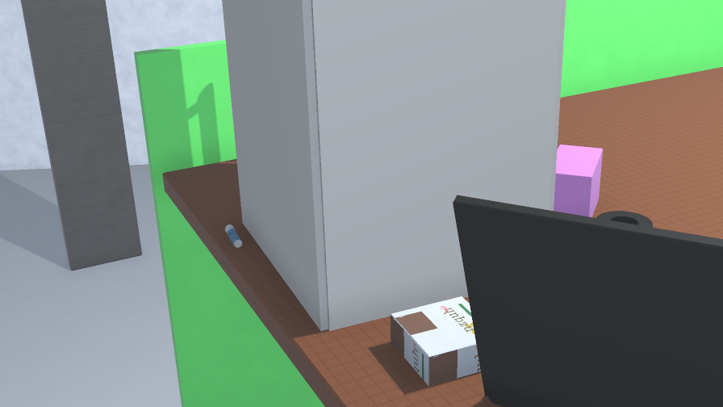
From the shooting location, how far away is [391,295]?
0.86 metres

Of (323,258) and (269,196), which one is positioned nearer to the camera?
(323,258)

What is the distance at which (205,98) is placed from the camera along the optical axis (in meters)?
1.24

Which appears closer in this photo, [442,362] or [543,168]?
[442,362]

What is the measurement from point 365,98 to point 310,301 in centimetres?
21.4

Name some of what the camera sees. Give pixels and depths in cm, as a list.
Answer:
- box (437, 340): 76.8 cm
- block (577, 179): 100.9 cm
- battery (233, 236): 102.0 cm

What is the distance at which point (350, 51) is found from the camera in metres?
0.75

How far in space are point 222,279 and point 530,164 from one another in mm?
637

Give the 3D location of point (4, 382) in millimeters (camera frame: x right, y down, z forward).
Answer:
(-936, 468, 2336)

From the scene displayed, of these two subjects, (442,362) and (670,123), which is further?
(670,123)

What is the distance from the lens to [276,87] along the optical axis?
0.84m

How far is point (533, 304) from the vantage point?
62.5 cm

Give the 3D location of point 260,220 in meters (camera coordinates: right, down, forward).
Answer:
(-0.113, 0.019, 0.991)

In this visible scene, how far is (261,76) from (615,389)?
1.469ft

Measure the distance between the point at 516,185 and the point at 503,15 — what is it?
169 millimetres

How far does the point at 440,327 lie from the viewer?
0.79m

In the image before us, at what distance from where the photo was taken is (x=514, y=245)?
59.2 cm

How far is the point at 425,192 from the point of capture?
0.83 metres
